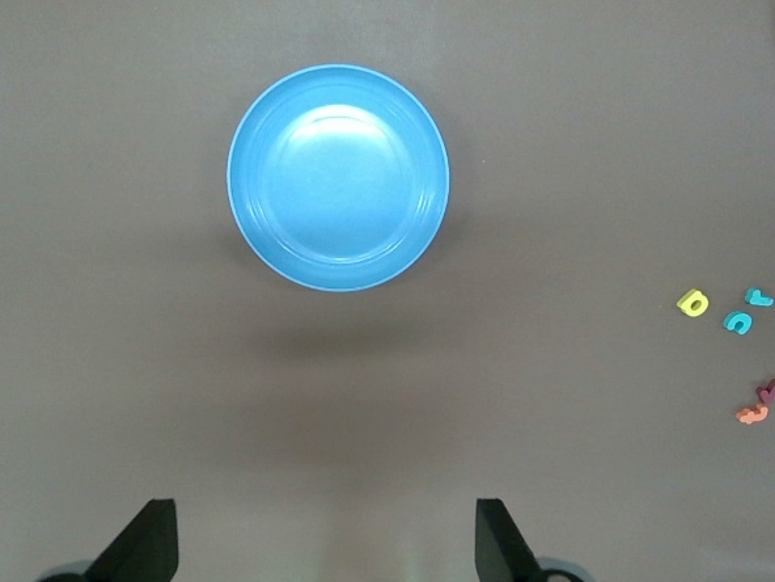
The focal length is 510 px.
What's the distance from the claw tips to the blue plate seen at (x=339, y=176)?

Roughly 0.359 m.

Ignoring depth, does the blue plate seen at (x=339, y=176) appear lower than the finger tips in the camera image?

No.

